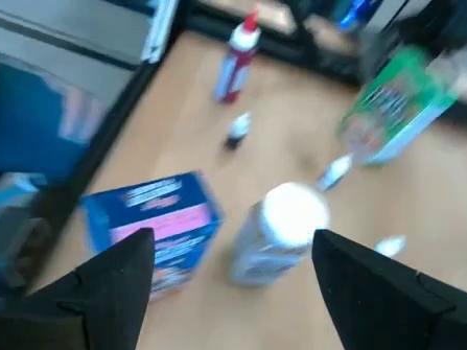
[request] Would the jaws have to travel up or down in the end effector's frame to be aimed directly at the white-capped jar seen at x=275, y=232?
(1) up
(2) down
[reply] 2
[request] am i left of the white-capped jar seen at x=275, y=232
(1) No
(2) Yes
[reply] 2
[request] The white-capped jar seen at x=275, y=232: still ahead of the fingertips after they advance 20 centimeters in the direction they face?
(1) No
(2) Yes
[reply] 1
